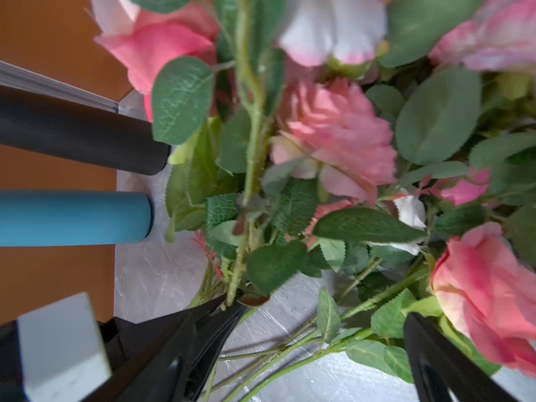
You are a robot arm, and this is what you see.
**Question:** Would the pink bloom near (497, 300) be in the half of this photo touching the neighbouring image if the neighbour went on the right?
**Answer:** Yes.

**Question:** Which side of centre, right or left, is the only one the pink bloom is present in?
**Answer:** Right.

